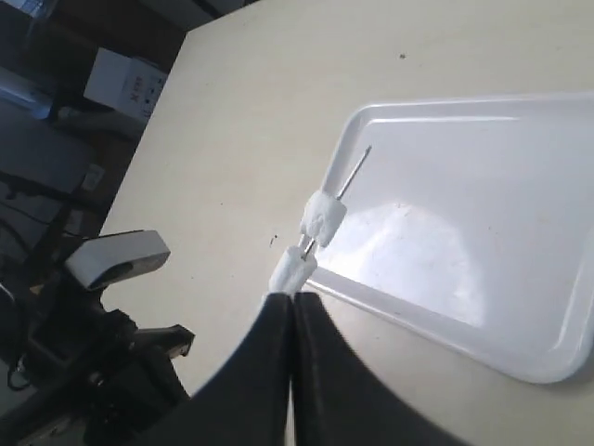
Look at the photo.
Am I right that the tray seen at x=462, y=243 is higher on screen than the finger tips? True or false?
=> true
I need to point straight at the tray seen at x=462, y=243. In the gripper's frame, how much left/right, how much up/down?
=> right: 13 cm, then down: 7 cm
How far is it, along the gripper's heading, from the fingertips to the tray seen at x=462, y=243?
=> around 20 cm
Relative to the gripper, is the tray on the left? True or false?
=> false
